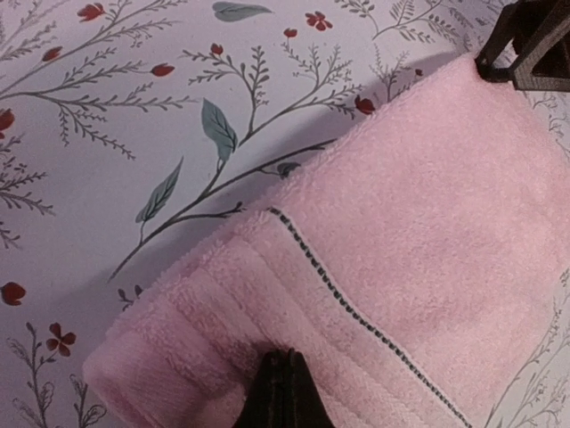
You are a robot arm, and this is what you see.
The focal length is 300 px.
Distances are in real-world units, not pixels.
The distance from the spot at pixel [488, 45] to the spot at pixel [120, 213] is 25.0 cm.
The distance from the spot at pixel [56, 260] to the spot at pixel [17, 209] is 2.8 cm.
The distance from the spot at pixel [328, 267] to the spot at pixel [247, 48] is 10.6 cm.
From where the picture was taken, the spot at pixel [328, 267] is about 10.1 cm away.
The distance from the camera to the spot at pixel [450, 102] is 14.5 cm.
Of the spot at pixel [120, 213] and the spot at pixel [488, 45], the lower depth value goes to the spot at pixel [120, 213].
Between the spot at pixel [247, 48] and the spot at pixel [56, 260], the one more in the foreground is the spot at pixel [56, 260].
